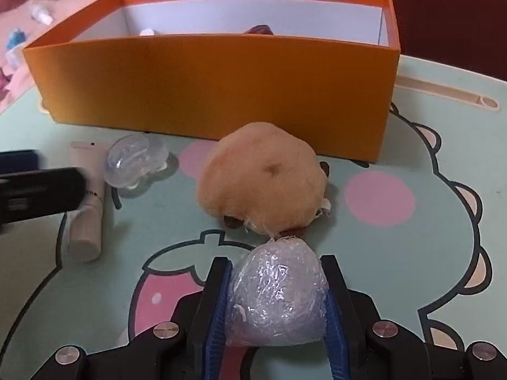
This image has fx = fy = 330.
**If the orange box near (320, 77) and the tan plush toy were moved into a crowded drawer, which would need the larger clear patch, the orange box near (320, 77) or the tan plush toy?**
The orange box

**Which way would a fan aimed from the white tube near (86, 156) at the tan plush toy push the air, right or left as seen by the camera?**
Right

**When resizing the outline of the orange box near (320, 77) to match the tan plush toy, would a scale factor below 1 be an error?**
No

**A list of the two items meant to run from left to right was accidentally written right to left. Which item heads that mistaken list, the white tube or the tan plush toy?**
The tan plush toy

